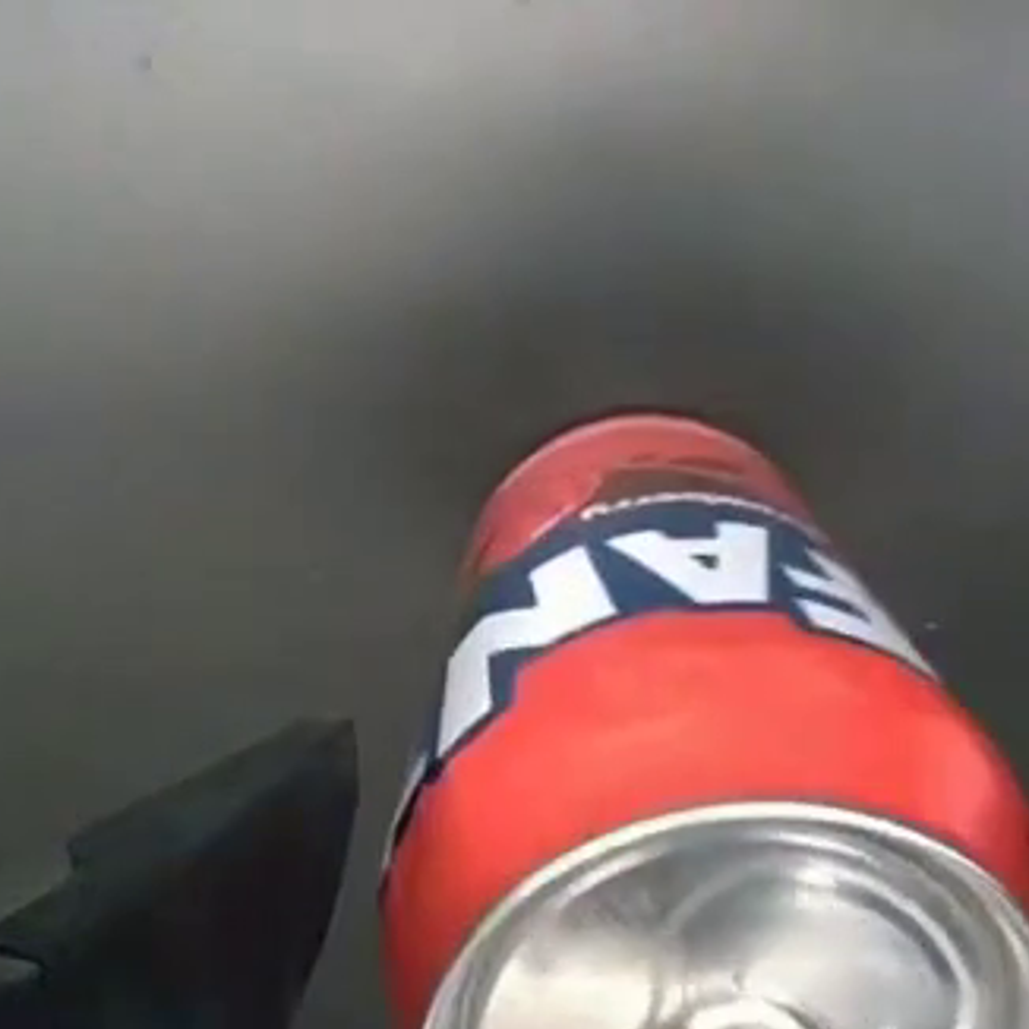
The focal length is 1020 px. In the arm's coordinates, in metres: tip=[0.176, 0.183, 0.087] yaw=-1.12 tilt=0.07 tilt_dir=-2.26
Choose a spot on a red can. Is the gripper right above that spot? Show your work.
Red can: pixel (683, 711)
Where the gripper would land: (708, 746)
Offset right in the image ≈ -0.004 m
Offset up in the image ≈ 0.014 m
Image right, in the arm's axes = (cos(yaw), sin(yaw)) = (cos(-1.12), sin(-1.12)) = (0.436, -0.900)
Image up, in the arm's axes = (-sin(yaw), cos(yaw)) = (0.900, 0.436)
Move = offset right · image right + offset up · image up = -0.004 · (0.436, -0.900) + 0.014 · (0.900, 0.436) = (0.011, 0.010) m
Goal = tip + move = (0.176, 0.183) + (0.011, 0.010) = (0.187, 0.193) m
Length of the move = √(0.011² + 0.010²) = 0.015 m
Lined up (within 0.02 m)? 0.015 < 0.02, so yes
